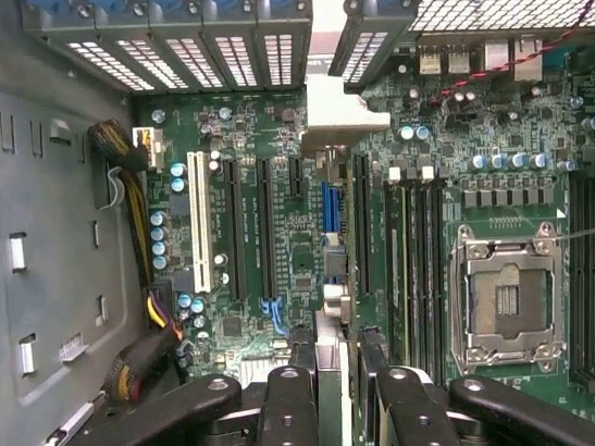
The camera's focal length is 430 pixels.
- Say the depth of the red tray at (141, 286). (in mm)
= not found
- How far is it from pixel (295, 203) over to the motherboard at (485, 136), in mm?
= 131
